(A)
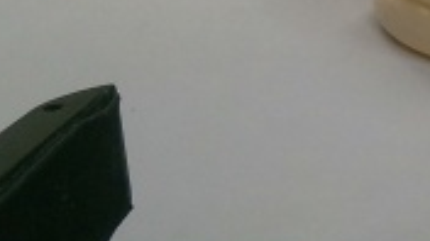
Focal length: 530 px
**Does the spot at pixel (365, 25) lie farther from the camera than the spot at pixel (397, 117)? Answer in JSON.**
{"estimate": true}

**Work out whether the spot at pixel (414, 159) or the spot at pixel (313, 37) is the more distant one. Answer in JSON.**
{"estimate": "spot at pixel (313, 37)"}

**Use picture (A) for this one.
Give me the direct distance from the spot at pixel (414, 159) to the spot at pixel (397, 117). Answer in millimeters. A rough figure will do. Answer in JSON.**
{"estimate_mm": 32}

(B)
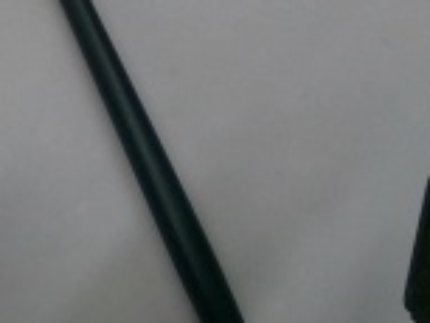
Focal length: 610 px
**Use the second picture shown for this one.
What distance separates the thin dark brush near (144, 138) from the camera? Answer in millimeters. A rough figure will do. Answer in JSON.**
{"estimate_mm": 125}

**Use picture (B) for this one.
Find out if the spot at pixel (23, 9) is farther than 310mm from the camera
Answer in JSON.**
{"estimate": false}

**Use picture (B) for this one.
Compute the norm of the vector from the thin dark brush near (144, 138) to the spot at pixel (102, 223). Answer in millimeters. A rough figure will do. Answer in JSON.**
{"estimate_mm": 19}

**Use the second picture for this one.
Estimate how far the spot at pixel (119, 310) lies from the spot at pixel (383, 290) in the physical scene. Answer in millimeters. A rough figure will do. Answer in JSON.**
{"estimate_mm": 54}

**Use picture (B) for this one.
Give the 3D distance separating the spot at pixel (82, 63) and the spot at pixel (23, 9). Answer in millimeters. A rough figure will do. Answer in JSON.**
{"estimate_mm": 18}

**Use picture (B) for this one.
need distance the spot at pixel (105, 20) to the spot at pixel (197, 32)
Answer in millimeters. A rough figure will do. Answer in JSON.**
{"estimate_mm": 20}

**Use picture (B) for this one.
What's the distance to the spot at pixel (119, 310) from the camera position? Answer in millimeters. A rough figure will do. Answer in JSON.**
{"estimate_mm": 121}

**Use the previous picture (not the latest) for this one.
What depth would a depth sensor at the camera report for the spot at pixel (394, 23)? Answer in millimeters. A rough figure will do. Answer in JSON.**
{"estimate_mm": 309}

